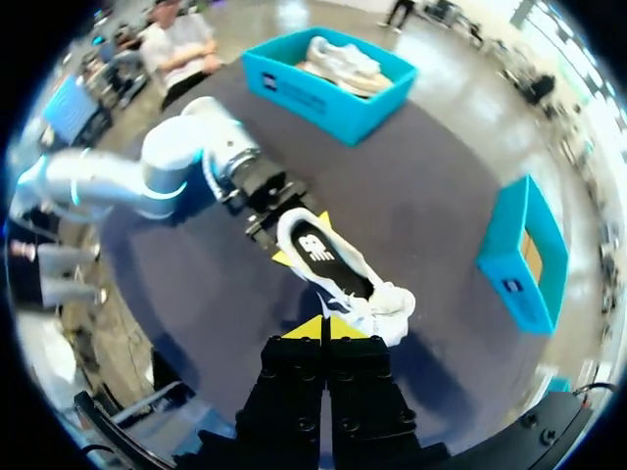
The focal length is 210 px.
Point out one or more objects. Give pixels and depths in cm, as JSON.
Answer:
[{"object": "dark insole", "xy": [329, 259], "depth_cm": 34.1}]

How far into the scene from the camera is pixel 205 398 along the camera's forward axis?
0.936ft

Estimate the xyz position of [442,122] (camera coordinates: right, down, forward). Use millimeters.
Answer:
(369, -379, 508)

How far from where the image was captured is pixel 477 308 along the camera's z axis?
389 mm

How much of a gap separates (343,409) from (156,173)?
0.361 m

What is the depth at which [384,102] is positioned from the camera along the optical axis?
0.364 m

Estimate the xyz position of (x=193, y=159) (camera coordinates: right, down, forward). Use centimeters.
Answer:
(-22.3, -13.6, 27.2)

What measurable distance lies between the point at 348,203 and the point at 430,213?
0.634ft

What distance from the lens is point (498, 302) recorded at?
398mm

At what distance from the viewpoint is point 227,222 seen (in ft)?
1.224

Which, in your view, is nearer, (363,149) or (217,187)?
(217,187)

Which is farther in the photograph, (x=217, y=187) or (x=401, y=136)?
(x=401, y=136)

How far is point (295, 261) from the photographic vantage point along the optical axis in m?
0.306

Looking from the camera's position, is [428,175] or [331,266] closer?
[331,266]

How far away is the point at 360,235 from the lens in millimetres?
395

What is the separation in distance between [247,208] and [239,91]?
1.311 feet

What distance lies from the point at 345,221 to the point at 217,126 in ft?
0.992

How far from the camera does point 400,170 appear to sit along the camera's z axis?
1.440 feet
